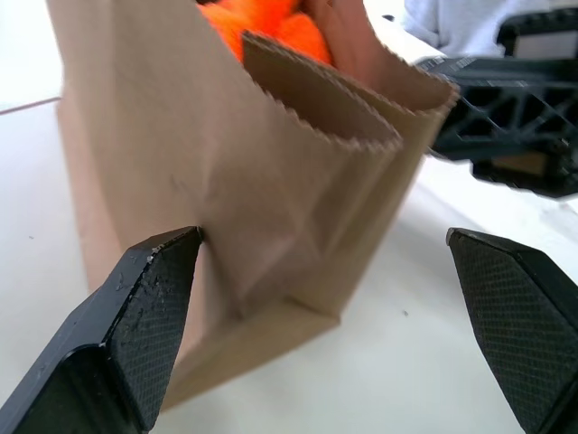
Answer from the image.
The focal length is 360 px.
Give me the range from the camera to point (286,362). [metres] Depth: 0.170m.
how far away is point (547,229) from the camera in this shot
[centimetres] 32.1cm.
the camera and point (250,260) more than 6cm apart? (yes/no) yes
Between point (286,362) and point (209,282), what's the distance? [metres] Straight line: 0.089m.
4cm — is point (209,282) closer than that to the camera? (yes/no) no
